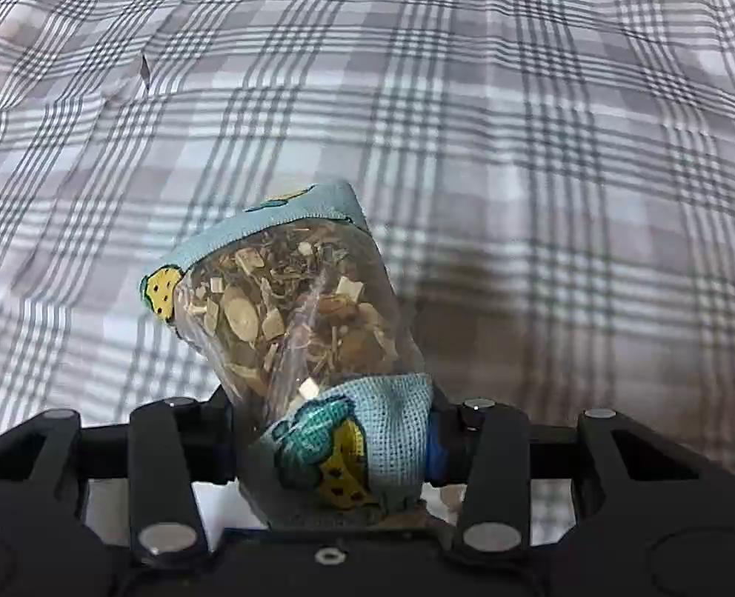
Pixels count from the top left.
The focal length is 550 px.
Question: Range to the spot at pixel (207, 275)?
Answer: ~12.6 cm

Question: Work out how far the spot at pixel (365, 55) is from the camera's viewpoint.
Answer: ~35.8 cm

Question: What's the z-distance of the spot at pixel (158, 489) from the camera?
Answer: ~6.7 cm

